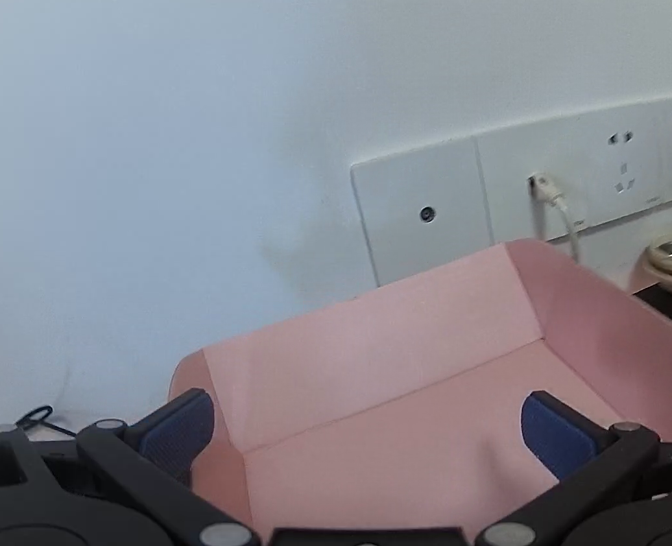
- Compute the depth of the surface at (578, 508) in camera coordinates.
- Around 6.1 centimeters
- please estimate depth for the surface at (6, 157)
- Around 25.6 centimeters
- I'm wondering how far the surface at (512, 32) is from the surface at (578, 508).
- Around 30.8 centimeters
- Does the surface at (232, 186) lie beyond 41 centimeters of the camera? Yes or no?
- No
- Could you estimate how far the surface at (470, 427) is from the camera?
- Around 19.8 centimeters
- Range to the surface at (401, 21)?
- Around 27.2 centimeters
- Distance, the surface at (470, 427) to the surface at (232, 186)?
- Around 19.4 centimeters
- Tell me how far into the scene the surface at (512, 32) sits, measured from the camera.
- Around 28.3 centimeters
